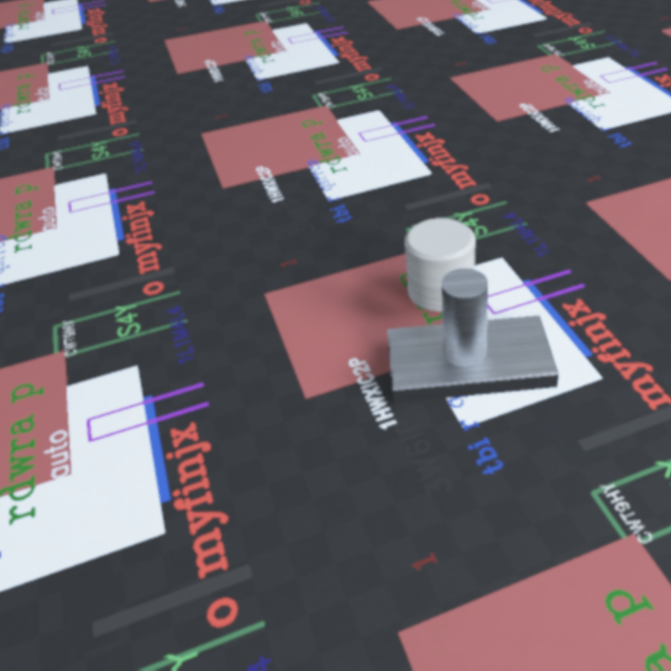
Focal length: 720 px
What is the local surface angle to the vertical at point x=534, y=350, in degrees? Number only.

90

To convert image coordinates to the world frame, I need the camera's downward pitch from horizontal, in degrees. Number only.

43

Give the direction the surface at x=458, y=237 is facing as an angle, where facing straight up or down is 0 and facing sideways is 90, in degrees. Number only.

0

